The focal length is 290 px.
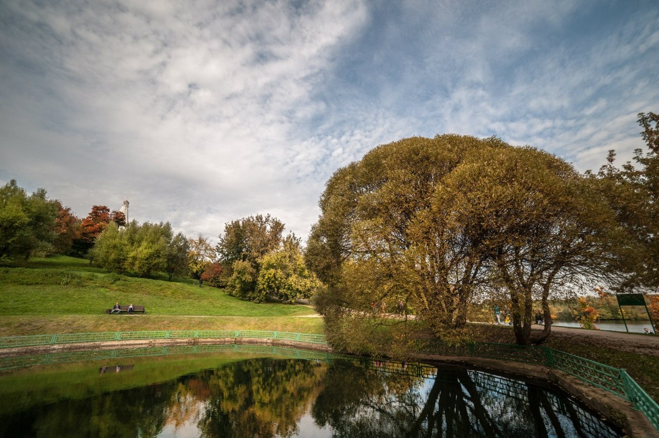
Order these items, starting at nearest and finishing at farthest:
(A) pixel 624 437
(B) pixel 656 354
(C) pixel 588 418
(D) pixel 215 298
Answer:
(A) pixel 624 437 → (C) pixel 588 418 → (B) pixel 656 354 → (D) pixel 215 298

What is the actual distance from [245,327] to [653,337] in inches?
1394

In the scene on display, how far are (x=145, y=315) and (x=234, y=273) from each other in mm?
18134

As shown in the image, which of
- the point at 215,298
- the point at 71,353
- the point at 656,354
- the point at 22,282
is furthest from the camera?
the point at 215,298

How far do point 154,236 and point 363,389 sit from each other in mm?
49466

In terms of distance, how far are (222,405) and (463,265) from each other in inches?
588

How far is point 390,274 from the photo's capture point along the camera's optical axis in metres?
17.5

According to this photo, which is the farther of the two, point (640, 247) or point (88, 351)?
point (88, 351)

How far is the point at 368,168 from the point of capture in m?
22.7

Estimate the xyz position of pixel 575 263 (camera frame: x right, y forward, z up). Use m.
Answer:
(14.67, 17.17, -2.64)

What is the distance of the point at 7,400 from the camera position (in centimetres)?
1241

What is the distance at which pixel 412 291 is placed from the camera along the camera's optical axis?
643 inches

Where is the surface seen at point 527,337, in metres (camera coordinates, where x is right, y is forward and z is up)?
(13.18, 19.16, -7.92)

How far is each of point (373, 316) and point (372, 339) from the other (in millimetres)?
2174

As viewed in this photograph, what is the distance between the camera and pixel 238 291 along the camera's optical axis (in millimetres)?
49844

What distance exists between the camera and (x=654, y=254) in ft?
49.7

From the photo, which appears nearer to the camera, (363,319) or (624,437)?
(624,437)

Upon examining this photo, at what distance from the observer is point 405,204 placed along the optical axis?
731 inches

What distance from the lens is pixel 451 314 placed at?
1748cm

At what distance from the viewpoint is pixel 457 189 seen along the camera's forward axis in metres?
16.5

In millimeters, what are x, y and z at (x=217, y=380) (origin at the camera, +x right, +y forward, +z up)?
(-6658, 17141, -9603)

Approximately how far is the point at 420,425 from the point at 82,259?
71942 mm

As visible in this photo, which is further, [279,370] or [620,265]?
[279,370]
